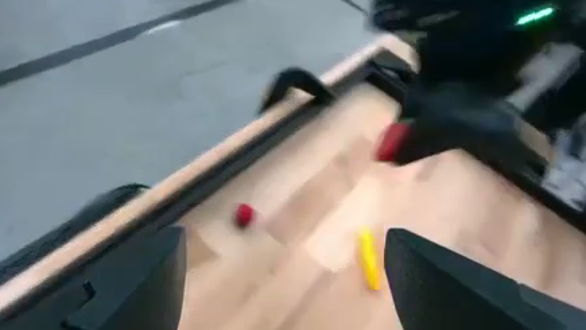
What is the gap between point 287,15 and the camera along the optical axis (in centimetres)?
249.2

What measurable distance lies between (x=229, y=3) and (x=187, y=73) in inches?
28.17

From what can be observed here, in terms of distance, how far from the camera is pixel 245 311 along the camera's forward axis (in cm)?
35.8

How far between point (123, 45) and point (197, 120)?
524 millimetres

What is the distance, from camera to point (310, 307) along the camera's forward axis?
38.4 cm

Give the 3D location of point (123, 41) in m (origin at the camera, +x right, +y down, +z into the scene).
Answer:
(-0.749, -0.546, 1.854)

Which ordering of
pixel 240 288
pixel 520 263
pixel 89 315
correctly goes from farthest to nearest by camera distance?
pixel 520 263 → pixel 240 288 → pixel 89 315

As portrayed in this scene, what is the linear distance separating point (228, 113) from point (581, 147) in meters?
1.29

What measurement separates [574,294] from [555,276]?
0.03m

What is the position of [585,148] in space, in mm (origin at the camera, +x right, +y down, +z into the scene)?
(442, -24, 709)

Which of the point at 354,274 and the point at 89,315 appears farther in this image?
the point at 354,274

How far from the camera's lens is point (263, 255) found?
401 mm

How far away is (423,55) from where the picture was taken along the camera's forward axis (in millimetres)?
288

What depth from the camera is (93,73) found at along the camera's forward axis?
65.32 inches

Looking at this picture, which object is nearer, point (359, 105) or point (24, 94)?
point (359, 105)

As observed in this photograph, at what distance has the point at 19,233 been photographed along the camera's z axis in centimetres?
113.5

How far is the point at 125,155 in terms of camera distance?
1.45 meters

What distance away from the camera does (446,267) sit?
8.5 centimetres

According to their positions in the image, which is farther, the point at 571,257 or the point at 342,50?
the point at 342,50

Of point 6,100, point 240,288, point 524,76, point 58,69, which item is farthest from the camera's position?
point 58,69

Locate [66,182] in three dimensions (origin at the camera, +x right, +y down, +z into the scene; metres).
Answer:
(-0.708, 0.055, 1.294)

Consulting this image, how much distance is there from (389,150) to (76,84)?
1.57m

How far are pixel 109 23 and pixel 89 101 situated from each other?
54.0 centimetres
